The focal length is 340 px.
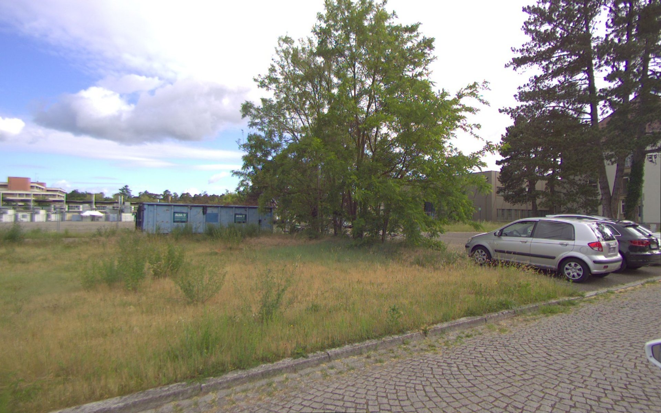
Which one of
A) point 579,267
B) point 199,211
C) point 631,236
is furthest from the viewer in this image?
point 199,211

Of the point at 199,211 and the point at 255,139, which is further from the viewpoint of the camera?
the point at 199,211

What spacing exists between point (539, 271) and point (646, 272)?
3.31m

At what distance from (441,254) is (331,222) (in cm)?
716

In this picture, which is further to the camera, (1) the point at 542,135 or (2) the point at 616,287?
(1) the point at 542,135

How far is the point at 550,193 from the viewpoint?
1803 inches

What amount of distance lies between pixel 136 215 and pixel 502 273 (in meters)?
16.3

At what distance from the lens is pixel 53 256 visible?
9.91 metres

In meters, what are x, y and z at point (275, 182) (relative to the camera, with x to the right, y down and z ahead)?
(-2.67, -1.20, 15.84)

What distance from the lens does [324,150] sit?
13.3 meters

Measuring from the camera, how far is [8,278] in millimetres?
7366

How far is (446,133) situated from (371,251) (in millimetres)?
4532

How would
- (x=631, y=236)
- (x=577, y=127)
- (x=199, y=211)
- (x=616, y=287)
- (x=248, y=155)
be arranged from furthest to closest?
(x=577, y=127), (x=199, y=211), (x=248, y=155), (x=631, y=236), (x=616, y=287)

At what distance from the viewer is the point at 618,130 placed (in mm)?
23341

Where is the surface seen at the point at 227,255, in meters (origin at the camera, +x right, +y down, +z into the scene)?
(-3.31, 1.40, 10.61)

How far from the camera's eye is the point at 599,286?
7.51 meters

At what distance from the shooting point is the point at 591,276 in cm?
851

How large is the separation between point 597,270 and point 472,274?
14.1 ft

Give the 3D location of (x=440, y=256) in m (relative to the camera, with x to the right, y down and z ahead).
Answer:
(3.05, 1.31, 9.66)

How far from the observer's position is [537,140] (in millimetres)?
23201

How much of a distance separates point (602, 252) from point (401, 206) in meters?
5.01

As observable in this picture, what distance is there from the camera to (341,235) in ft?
42.5

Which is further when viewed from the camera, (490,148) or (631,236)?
(490,148)
